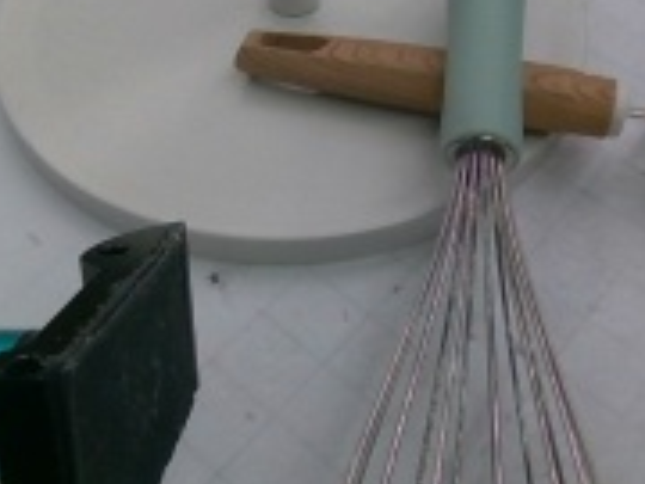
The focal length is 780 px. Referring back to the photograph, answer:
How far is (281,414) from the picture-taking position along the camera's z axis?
0.673 feet

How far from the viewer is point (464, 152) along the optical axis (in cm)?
20.4

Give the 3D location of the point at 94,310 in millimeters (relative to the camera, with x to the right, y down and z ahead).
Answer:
(-23, 7, 80)

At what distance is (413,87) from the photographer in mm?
238

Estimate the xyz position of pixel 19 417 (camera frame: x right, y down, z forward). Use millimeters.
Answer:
(-26, 15, 70)

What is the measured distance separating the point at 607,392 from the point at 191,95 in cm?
15.7

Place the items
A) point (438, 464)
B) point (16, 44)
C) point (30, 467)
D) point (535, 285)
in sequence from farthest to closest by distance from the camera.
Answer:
point (16, 44) → point (535, 285) → point (438, 464) → point (30, 467)

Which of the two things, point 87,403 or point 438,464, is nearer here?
point 87,403

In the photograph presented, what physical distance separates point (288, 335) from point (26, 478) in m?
0.149

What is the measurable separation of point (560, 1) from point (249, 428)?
189mm

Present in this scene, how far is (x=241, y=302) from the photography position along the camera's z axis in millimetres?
224

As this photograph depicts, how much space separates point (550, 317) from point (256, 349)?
3.28 inches

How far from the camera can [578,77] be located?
23.0 centimetres

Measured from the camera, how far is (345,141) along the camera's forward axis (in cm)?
24.4

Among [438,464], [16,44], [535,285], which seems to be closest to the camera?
[438,464]

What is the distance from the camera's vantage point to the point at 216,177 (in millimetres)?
237

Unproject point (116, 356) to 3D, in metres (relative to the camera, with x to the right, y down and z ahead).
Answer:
(-0.021, 0.012, 0.080)

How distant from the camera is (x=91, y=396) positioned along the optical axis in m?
0.074

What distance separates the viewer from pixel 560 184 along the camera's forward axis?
0.803ft

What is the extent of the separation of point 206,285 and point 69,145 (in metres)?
0.063

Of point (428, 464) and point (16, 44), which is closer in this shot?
point (428, 464)

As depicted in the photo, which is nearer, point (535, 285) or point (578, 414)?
point (578, 414)

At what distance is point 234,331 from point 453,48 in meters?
0.100
